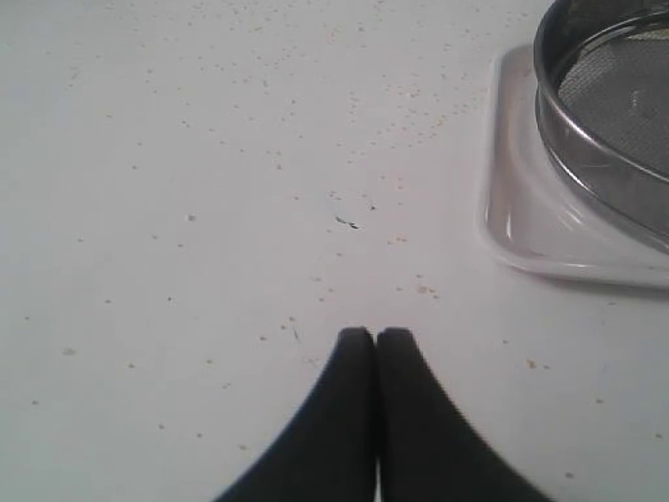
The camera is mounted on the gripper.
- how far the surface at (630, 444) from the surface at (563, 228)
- Roughly 10.7 cm.
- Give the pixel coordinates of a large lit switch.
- This image doesn't seem to have a large lit switch in it.
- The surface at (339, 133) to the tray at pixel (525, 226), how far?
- roughly 12.9 cm
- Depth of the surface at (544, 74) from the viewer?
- The surface at (544, 74) sits about 32.1 cm away.
